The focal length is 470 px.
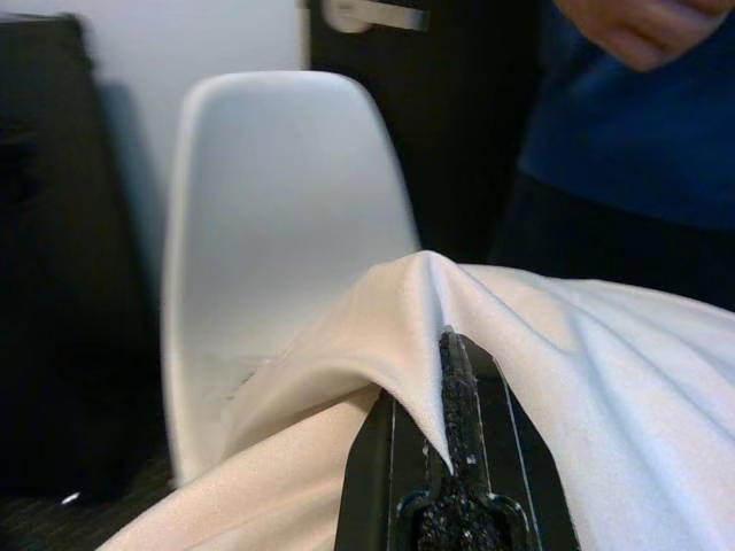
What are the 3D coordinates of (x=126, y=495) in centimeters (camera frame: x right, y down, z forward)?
(-48.6, 43.8, 91.7)

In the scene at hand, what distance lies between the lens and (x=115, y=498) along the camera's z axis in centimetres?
90.4

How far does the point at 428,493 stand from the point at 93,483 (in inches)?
40.99

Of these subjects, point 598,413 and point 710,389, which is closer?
point 598,413

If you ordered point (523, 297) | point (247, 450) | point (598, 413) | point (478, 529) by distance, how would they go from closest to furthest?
1. point (478, 529)
2. point (598, 413)
3. point (247, 450)
4. point (523, 297)

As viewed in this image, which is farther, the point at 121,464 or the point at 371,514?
the point at 121,464

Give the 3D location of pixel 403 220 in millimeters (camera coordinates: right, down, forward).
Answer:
(48, -82, 711)

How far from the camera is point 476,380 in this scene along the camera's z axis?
0.082 metres

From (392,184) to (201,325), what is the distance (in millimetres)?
333

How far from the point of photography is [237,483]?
0.104 m

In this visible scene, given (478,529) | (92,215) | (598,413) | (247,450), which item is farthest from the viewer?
(92,215)

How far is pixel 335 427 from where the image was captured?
0.332ft

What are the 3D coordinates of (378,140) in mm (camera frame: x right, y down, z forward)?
(9, -193, 671)

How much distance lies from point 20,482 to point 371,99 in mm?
937

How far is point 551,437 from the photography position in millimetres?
84

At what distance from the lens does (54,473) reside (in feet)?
2.798

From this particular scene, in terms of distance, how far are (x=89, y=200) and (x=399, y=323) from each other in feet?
2.920

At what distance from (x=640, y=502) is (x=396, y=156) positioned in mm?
706

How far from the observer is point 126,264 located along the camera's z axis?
0.925m

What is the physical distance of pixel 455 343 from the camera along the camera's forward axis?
0.093m

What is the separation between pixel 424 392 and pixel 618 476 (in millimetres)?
37

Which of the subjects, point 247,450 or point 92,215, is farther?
point 92,215

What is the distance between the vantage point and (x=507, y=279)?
15.4 cm
